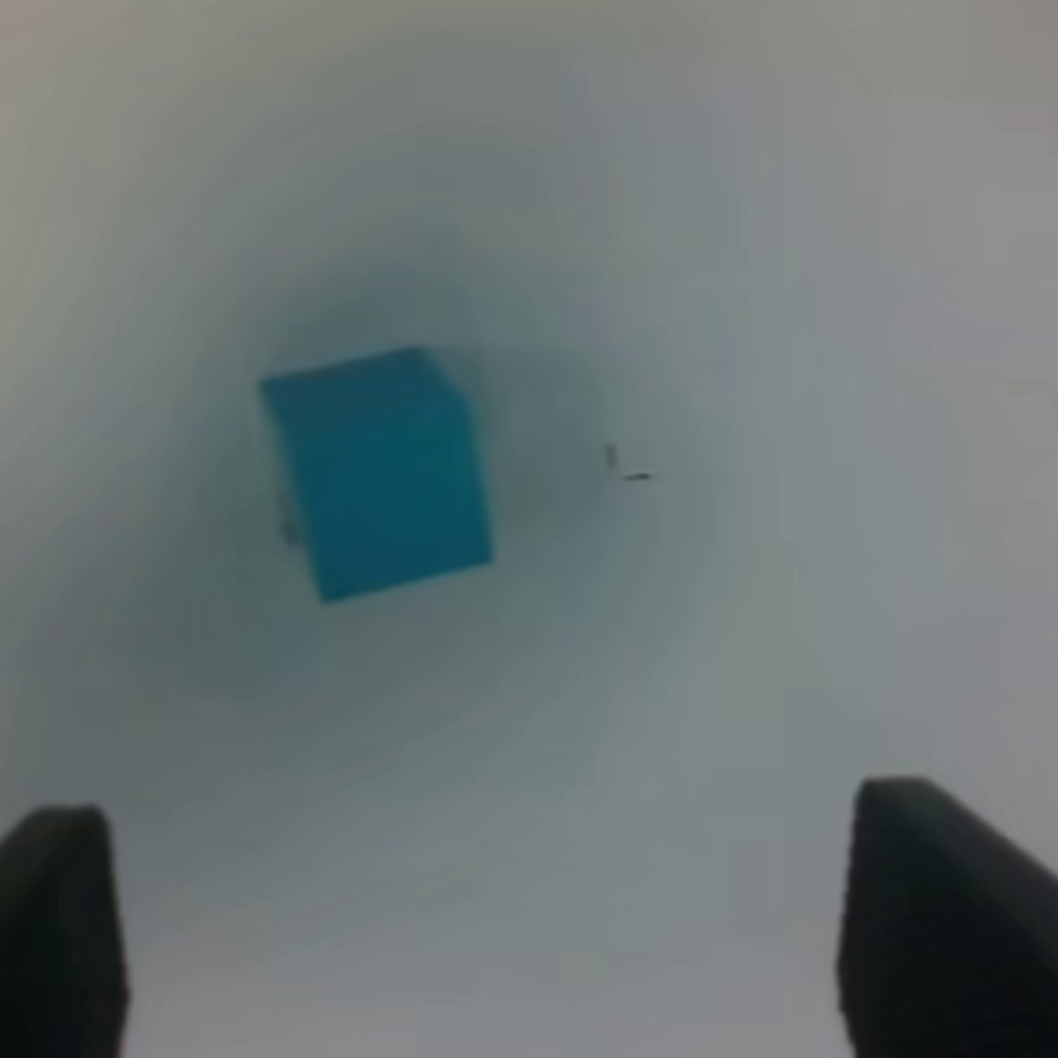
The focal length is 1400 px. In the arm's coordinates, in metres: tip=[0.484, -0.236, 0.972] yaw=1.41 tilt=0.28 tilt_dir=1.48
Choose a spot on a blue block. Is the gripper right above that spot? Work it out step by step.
Blue block: pixel (376, 504)
Going straight down, the gripper lands at: (131, 295)
Gap right in the image ≈ 0.045 m
Gap up in the image ≈ -0.038 m
Image right, in the arm's axes = (cos(yaw), sin(yaw)) = (cos(1.41), sin(1.41)) = (0.160, 0.987)
Image up, in the arm's axes = (-sin(yaw), cos(yaw)) = (-0.987, 0.160)
Move = gap right · image right + gap up · image up = 0.045 · (0.160, 0.987) + (-0.038) · (-0.987, 0.160) = (0.045, 0.038) m
New position = tip + move = (0.484, -0.236) + (0.045, 0.038) = (0.529, -0.198) m
Length of the move = √(0.045² + 0.038²) = 0.059 m
Lined up (within 0.02 m)? 0.059 ≥ 0.02, so no
